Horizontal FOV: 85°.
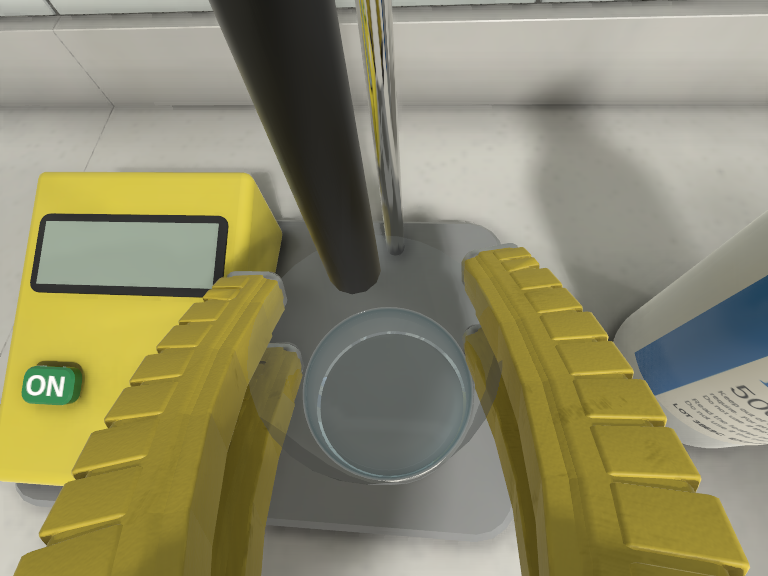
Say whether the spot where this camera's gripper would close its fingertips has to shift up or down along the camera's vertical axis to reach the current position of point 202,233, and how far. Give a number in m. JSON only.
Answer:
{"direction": "up", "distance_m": 0.036}

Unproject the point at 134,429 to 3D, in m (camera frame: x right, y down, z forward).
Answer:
(-0.049, 0.028, 0.082)

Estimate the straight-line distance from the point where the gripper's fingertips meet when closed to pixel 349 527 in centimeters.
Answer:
10.0

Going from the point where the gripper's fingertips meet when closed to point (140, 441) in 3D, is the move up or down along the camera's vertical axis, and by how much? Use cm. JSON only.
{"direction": "down", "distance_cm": 1.7}

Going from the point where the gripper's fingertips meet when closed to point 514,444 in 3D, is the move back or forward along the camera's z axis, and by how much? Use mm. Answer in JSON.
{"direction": "back", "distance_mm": 39}

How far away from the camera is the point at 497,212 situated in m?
0.26

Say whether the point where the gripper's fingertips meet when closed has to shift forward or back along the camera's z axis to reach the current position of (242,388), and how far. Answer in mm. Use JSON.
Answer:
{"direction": "back", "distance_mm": 40}

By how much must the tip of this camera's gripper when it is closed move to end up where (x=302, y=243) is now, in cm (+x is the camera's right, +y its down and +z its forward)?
(-4.5, -3.7, 9.6)

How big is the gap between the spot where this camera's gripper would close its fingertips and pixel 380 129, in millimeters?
68

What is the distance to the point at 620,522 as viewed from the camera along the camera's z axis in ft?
0.19

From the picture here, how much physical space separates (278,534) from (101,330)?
12.3cm

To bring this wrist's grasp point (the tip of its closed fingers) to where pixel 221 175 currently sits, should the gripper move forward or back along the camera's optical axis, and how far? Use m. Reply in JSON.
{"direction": "forward", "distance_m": 0.051}

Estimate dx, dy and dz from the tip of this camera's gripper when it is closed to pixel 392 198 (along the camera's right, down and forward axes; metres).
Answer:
(0.006, -0.051, 0.040)

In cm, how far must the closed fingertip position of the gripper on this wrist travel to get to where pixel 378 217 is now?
12.9

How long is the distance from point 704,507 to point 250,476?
9.4 cm

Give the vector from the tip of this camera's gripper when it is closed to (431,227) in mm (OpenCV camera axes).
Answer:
(30, -46, 95)

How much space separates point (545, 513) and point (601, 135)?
0.28 meters

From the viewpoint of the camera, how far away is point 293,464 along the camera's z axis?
0.19m

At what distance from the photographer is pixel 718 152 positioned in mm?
265

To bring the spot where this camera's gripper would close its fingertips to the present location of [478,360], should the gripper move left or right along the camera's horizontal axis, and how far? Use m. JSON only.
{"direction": "right", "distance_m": 0.033}
